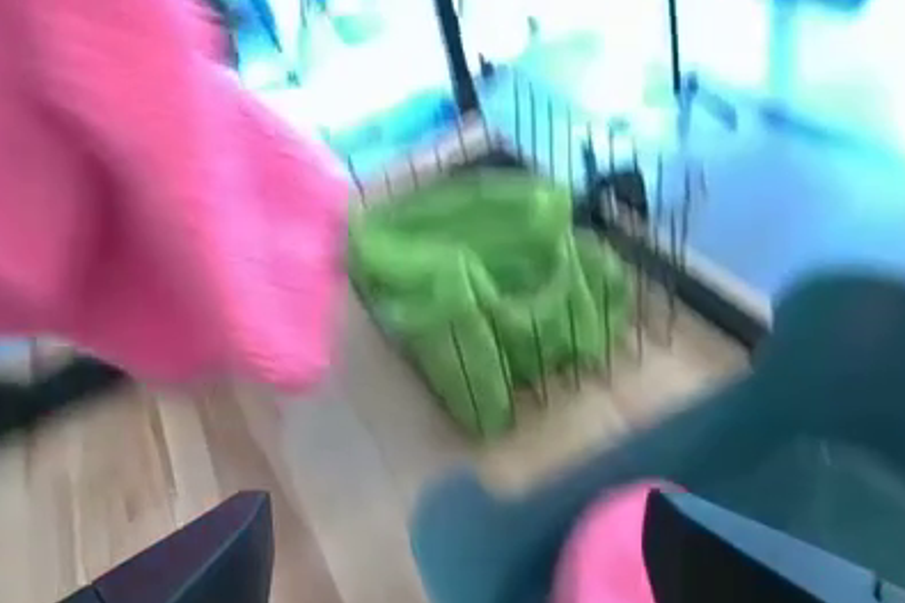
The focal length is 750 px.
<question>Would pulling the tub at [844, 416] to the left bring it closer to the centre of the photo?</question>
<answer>Yes.</answer>
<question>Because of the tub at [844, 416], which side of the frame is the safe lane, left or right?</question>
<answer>Left.</answer>
